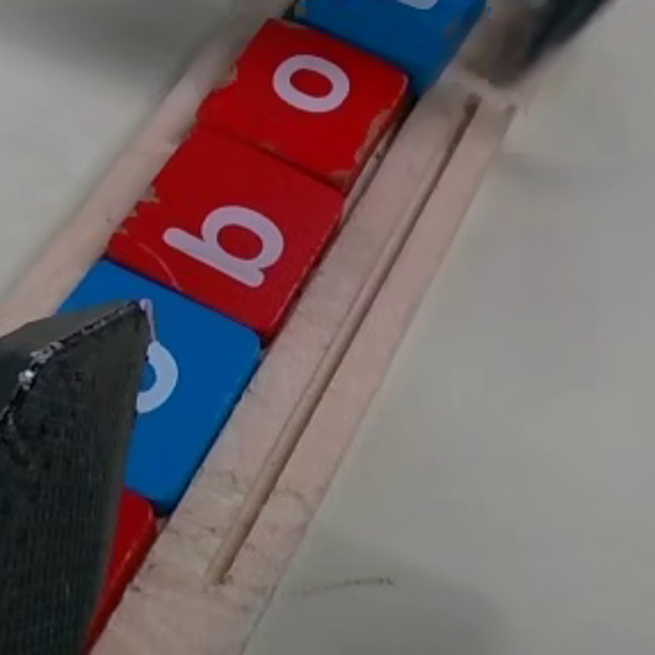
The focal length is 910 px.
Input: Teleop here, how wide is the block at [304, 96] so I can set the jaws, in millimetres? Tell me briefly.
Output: Side to side, the width of the block at [304, 96] is about 31 mm.
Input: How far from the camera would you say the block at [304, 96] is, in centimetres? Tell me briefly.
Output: From the lens, the block at [304, 96] is about 17 cm away.
